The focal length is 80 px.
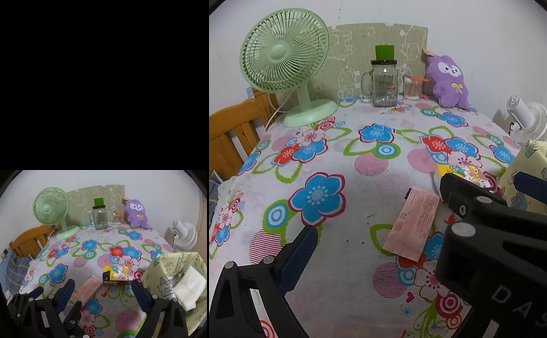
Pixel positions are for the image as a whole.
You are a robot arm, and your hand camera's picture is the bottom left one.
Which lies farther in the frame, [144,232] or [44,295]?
[144,232]

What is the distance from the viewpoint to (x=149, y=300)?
63 millimetres

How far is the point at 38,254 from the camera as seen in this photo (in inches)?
13.67

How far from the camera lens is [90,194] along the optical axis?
39.8 centimetres

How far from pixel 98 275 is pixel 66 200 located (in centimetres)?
35.5

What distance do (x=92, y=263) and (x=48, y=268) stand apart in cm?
18.2

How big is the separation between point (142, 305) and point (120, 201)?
580 millimetres

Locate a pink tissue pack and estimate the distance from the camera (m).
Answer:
(87, 289), 0.182 m

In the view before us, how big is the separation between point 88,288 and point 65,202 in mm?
372

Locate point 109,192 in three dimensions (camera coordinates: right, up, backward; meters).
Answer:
(0.045, 0.438, -0.388)

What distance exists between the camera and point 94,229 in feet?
1.50

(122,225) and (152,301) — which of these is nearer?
(152,301)

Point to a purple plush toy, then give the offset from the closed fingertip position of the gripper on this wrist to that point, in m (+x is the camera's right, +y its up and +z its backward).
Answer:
(137, 213), offset (0.200, 0.300, -0.250)

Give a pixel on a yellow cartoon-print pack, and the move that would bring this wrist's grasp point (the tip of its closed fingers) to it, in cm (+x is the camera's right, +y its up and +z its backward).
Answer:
[118, 276], offset (3.6, -0.6, -5.3)

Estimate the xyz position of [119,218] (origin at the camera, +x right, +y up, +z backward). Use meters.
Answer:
(0.104, 0.252, -0.449)

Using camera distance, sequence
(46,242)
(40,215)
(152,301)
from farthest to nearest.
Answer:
1. (46,242)
2. (40,215)
3. (152,301)

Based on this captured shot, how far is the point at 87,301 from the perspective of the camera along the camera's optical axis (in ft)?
0.55

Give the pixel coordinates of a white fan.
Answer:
(184, 234)

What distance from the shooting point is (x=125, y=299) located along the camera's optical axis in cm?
16.3

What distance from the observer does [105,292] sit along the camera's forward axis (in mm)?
183

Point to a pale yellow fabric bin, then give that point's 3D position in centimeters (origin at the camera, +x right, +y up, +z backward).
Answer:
(156, 275), at (9.0, -2.9, -11.0)

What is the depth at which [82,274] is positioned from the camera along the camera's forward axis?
0.23 metres
